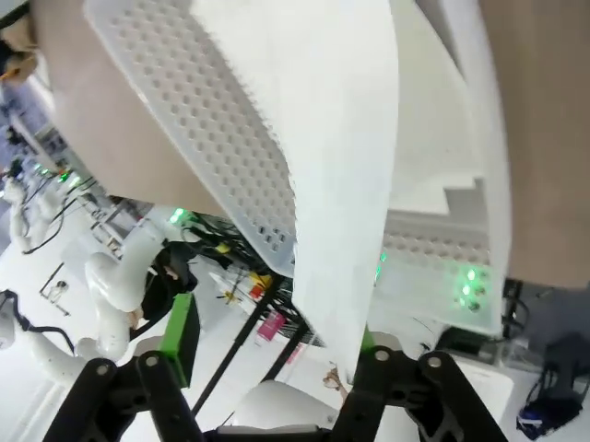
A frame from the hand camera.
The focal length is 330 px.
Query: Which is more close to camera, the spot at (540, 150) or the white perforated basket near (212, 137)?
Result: The spot at (540, 150).
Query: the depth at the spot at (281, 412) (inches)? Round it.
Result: About 15 in.
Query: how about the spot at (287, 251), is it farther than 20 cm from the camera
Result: Yes.
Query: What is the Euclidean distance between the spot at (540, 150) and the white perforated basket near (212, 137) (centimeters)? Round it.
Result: About 23 cm.
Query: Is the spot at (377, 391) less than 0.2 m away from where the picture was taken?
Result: Yes.
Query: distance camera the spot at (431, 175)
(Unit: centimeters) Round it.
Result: About 21 cm.
